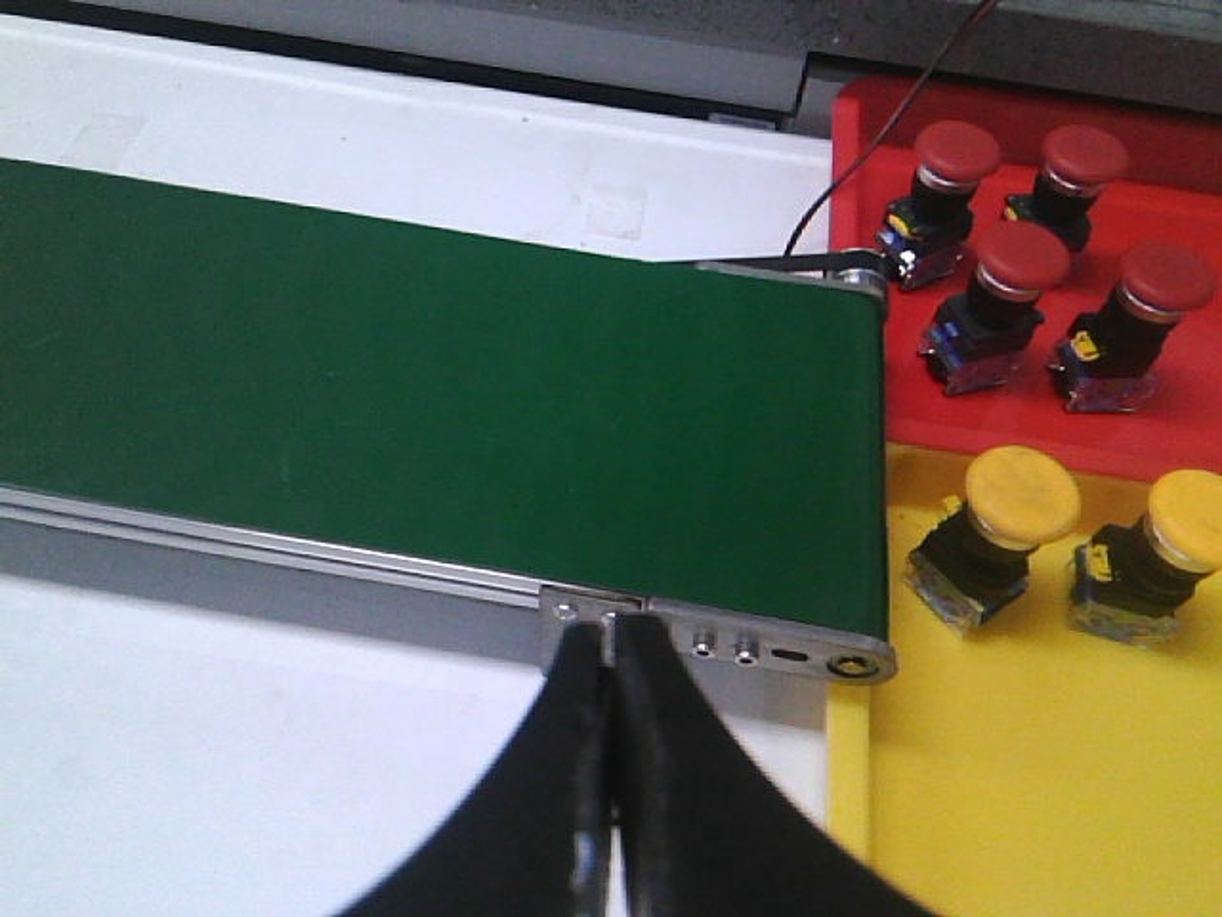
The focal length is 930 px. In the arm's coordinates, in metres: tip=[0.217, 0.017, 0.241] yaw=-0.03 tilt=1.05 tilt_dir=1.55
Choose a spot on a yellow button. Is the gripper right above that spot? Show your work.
Yellow button: pixel (1024, 501)
Spot straight below the gripper: below the picture
Gap right in the picture ~ 0.133 m
Gap up in the picture ~ 0.130 m
Picture right, in the arm's axes = (cos(yaw), sin(yaw)) = (cos(-0.03), sin(-0.03)) = (1.000, -0.030)
Picture up, in the arm's axes = (-sin(yaw), cos(yaw)) = (0.030, 1.000)
Move = gap right * picture right + gap up * picture up = 0.133 * (1.000, -0.030) + 0.130 * (0.030, 1.000) = (0.137, 0.126) m
New position = tip + move = (0.217, 0.017) + (0.137, 0.126) = (0.354, 0.143) m
Length of the move = sqrt(0.137**2 + 0.126**2) = 0.186 m
Lined up (within 0.02 m)? 0.186 >= 0.02, so no
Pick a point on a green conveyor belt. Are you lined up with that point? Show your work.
Green conveyor belt: pixel (638, 428)
Spot straight below the gripper: below the picture
Gap right in the picture ~ 0.006 m
Gap up in the picture ~ 0.164 m
Picture right, in the arm's axes = (cos(yaw), sin(yaw)) = (cos(-0.03), sin(-0.03)) = (1.000, -0.030)
Picture up, in the arm's axes = (-sin(yaw), cos(yaw)) = (0.030, 1.000)
Move = gap right * picture right + gap up * picture up = 0.006 * (1.000, -0.030) + 0.164 * (0.030, 1.000) = (0.011, 0.164) m
New position = tip + move = (0.217, 0.017) + (0.011, 0.164) = (0.228, 0.181) m
Length of the move = sqrt(0.011**2 + 0.164**2) = 0.164 m
Lined up (within 0.02 m)? 0.164 >= 0.02, so no
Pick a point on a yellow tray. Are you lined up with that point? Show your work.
Yellow tray: pixel (1033, 768)
Spot straight below the gripper: below the picture
Gap right in the picture ~ 0.141 m
Gap up in the picture ~ 0.069 m
Picture right, in the arm's axes = (cos(yaw), sin(yaw)) = (cos(-0.03), sin(-0.03)) = (1.000, -0.030)
Picture up, in the arm's axes = (-sin(yaw), cos(yaw)) = (0.030, 1.000)
Move = gap right * picture right + gap up * picture up = 0.141 * (1.000, -0.030) + 0.069 * (0.030, 1.000) = (0.143, 0.065) m
New position = tip + move = (0.217, 0.017) + (0.143, 0.065) = (0.360, 0.082) m
Length of the move = sqrt(0.143**2 + 0.065**2) = 0.157 m
Lined up (within 0.02 m)? 0.157 >= 0.02, so no
